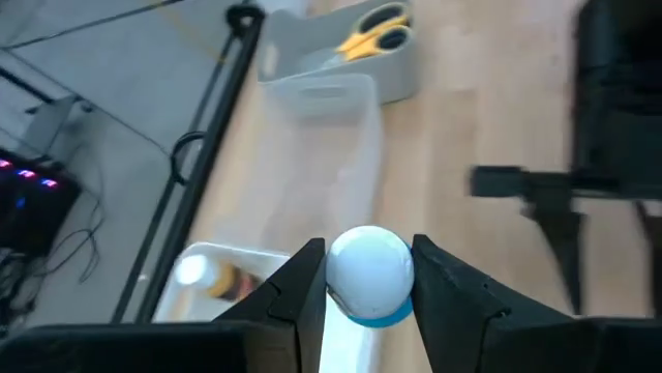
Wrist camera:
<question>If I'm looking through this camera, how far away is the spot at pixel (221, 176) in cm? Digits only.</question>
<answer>47.0</answer>
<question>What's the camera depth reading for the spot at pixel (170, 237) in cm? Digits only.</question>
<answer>42.7</answer>
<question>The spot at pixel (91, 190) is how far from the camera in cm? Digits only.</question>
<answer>195.7</answer>
